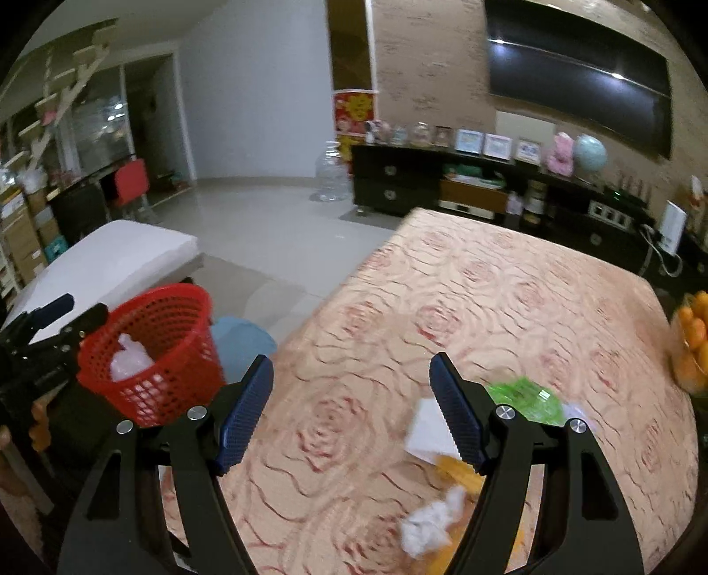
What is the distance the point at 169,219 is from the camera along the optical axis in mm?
2148

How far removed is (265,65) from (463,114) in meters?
1.749

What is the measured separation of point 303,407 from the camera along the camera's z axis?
0.252m

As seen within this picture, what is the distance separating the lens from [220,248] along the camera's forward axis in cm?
147.4

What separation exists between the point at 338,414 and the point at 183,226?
224.0 cm

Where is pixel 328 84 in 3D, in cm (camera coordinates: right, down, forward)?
(-17.3, -154.3, 159.7)

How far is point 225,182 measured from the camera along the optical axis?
2.811 meters

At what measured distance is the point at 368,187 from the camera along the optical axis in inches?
57.74

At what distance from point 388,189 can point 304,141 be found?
109.6 cm

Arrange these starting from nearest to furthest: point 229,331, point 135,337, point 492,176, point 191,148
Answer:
point 135,337
point 229,331
point 492,176
point 191,148

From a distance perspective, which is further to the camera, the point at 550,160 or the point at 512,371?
the point at 550,160

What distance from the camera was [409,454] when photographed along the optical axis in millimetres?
206

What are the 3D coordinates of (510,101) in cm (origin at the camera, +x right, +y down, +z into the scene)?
(91.8, -110.3, 109.3)

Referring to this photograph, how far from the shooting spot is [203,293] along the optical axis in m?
0.307

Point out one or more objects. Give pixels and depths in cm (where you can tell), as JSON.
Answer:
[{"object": "basket", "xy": [155, 354]}, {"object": "crumpled tissue", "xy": [429, 525]}, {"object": "green wrapper", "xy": [526, 398], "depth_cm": 17.5}, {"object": "rose-patterned table", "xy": [442, 309], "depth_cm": 35.2}, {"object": "blue stool", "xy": [240, 345], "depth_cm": 47.4}]

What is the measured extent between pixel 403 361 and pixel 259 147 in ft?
8.748

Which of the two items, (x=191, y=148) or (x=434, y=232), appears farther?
(x=191, y=148)

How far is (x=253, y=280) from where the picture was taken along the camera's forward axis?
46.28 inches
